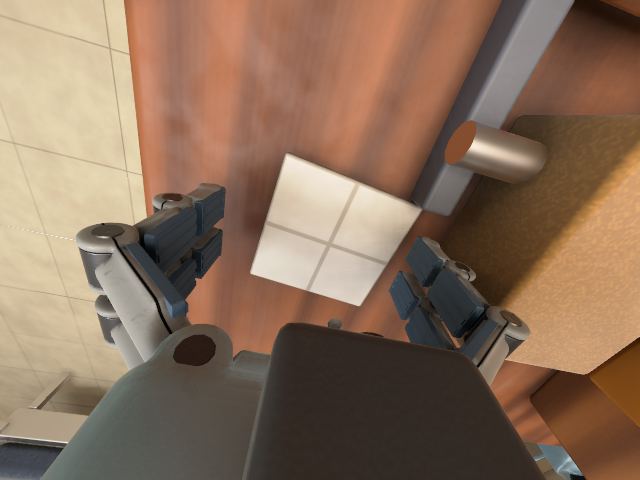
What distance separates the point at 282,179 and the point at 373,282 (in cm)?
10.9

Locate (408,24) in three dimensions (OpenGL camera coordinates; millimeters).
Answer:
(45, 111, -118)

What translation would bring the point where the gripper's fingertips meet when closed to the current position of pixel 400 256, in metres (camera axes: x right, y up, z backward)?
(0.067, -0.010, -0.036)

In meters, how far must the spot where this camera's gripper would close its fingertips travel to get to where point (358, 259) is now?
0.044

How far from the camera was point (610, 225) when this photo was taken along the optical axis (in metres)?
0.095

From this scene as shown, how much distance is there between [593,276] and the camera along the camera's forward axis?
108 millimetres

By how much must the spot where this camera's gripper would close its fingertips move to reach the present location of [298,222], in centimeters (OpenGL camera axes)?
(-1.3, 1.6, -1.3)

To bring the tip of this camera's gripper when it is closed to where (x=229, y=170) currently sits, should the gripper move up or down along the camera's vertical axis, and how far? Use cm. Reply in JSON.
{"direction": "up", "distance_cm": 5.0}

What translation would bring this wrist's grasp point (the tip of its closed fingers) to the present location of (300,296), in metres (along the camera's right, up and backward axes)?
(-0.016, -0.048, -0.057)

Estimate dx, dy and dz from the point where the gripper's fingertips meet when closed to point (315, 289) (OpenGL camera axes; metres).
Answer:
(-0.002, -0.038, -0.042)

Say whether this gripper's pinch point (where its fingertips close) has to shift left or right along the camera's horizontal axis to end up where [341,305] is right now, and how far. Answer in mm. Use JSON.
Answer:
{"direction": "right", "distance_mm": 22}

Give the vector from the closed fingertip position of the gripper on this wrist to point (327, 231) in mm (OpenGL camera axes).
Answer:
(7, 9, -16)

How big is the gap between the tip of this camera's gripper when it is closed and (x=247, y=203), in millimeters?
60

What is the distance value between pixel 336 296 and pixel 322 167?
108 mm

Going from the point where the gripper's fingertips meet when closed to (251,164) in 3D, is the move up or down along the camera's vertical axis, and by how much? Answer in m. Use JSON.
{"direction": "up", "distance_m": 0.053}

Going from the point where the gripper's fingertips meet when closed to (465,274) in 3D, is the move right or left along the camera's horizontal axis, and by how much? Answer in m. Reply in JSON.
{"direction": "right", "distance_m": 0.074}

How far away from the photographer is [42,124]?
2.756 feet

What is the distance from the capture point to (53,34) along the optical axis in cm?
71.8

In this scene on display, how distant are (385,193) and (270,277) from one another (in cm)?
10.9

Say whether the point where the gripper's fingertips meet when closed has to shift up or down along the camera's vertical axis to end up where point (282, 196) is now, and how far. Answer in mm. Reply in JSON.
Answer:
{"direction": "up", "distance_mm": 32}
